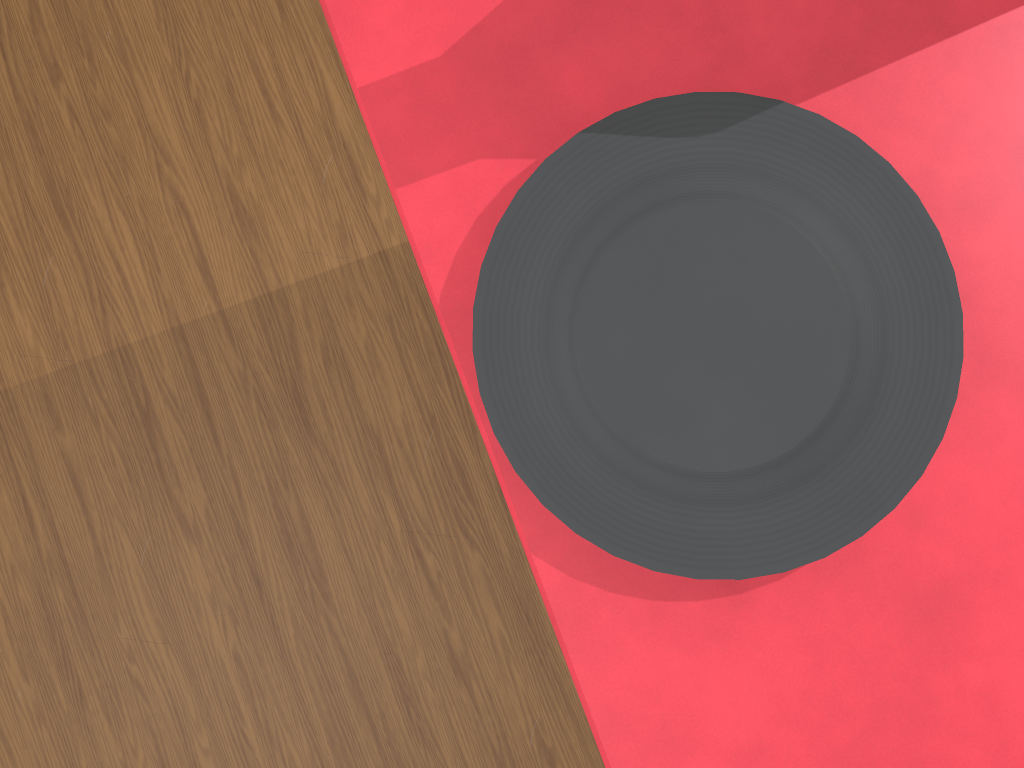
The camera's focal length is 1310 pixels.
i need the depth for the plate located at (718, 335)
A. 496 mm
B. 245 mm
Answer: A
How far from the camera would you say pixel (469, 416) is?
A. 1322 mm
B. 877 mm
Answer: A
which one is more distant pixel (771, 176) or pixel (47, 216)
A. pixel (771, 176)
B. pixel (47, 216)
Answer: B
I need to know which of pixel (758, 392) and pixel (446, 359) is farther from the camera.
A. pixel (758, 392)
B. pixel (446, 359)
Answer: B
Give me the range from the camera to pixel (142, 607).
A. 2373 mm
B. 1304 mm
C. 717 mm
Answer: B
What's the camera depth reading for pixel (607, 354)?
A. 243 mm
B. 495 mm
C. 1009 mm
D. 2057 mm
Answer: B
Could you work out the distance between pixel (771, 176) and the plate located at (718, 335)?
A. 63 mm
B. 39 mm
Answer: A
